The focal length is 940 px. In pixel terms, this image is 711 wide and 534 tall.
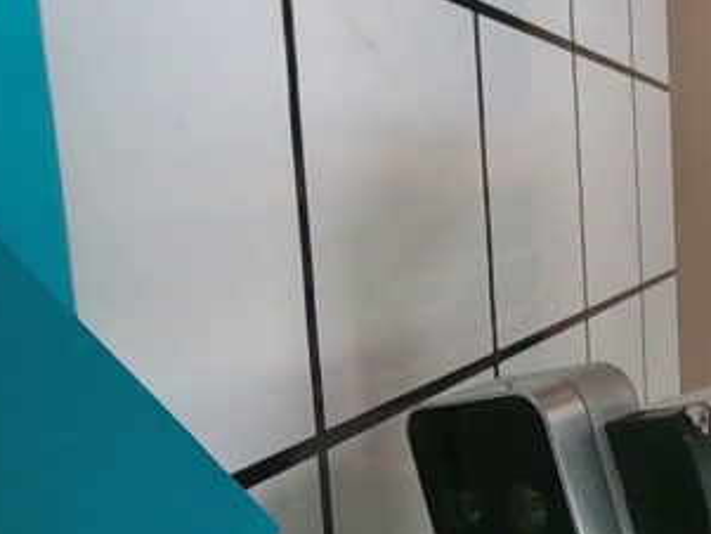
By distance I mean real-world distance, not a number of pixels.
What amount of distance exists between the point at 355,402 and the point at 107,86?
0.090 m

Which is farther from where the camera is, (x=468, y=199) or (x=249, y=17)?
(x=468, y=199)

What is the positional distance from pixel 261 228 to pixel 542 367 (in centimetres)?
16.7

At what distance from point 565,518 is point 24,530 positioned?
0.096 m

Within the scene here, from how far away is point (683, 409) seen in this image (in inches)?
6.08

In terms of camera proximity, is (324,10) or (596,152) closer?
(324,10)

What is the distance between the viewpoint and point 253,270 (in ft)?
0.548

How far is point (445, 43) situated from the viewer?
0.248m

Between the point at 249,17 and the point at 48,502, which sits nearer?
the point at 48,502

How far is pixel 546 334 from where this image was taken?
1.041 ft

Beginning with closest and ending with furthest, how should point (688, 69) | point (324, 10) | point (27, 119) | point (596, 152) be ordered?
point (27, 119)
point (324, 10)
point (596, 152)
point (688, 69)

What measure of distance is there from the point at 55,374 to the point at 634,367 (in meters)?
0.374

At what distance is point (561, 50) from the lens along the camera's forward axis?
0.341 m

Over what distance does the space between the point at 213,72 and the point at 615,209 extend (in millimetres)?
282

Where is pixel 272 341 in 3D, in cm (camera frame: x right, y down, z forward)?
(-1.5, 1.4, 17.2)

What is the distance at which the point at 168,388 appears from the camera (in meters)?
0.145

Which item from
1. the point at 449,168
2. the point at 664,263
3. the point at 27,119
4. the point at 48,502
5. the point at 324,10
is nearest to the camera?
the point at 48,502

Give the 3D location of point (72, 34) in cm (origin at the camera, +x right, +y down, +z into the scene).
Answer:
(-3.9, -3.2, 13.1)

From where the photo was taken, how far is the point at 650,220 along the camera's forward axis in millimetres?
472

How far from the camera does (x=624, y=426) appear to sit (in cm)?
15.8

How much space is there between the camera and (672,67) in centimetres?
57.3

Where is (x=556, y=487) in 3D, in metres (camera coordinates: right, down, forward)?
(0.034, 0.038, 0.157)

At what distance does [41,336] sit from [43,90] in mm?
38
